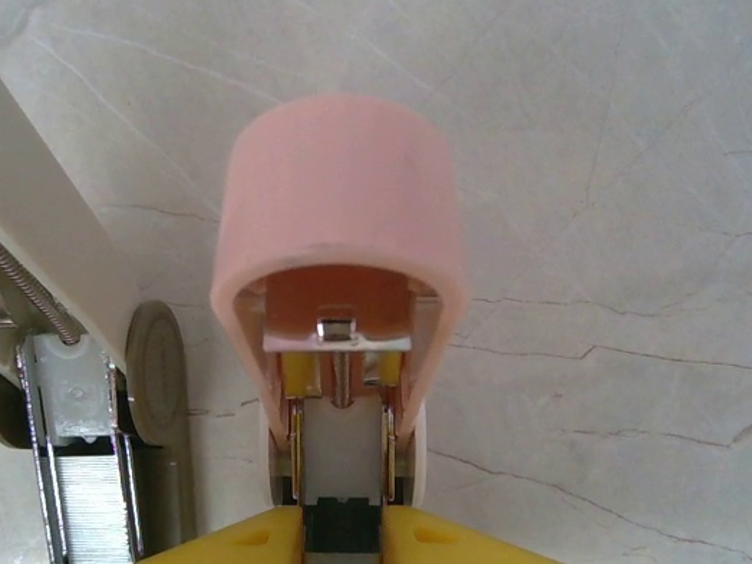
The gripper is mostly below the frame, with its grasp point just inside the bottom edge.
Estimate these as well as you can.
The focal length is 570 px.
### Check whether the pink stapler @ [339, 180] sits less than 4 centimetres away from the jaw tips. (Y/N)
N

